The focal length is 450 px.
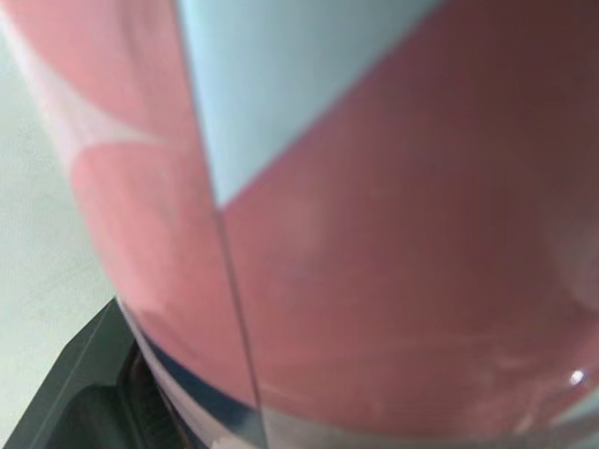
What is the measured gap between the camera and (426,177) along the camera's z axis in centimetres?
4.3

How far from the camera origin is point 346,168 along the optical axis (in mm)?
44

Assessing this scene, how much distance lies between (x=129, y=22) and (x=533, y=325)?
0.058 metres

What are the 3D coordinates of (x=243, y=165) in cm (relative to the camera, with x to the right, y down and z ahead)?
(-0.6, -0.6, 4.8)

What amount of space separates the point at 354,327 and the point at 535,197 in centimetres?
2.2

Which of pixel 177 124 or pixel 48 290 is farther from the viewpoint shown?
pixel 48 290

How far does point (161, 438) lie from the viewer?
2.77 inches

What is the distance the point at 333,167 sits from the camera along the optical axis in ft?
0.146

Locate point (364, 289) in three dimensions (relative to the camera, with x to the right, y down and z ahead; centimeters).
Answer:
(0.6, 0.6, 4.1)

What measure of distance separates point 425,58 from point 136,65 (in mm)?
35

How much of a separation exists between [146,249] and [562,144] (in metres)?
0.044

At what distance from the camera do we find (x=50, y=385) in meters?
0.068

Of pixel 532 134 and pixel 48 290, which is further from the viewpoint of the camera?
pixel 48 290

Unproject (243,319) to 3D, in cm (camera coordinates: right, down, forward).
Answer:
(-0.5, 0.9, 4.3)

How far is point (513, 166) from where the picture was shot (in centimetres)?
4.3

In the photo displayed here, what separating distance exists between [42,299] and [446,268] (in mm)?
112

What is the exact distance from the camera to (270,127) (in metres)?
0.047

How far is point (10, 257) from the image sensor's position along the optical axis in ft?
0.394

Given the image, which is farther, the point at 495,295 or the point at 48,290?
the point at 48,290

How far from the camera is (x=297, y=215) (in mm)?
44

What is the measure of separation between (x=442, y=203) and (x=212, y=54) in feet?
0.094
